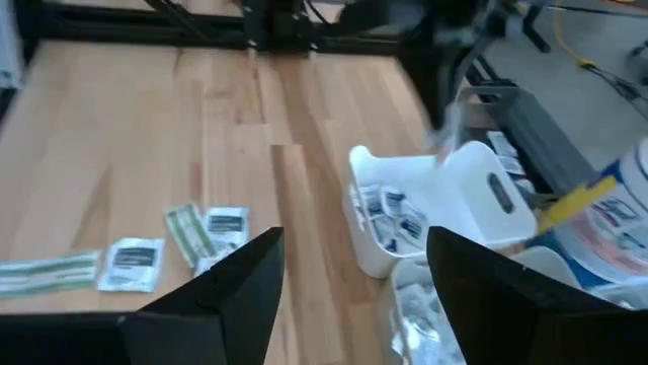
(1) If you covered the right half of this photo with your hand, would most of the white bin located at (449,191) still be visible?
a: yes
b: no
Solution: b: no
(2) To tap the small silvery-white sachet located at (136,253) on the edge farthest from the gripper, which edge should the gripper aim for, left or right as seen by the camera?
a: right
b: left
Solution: b: left
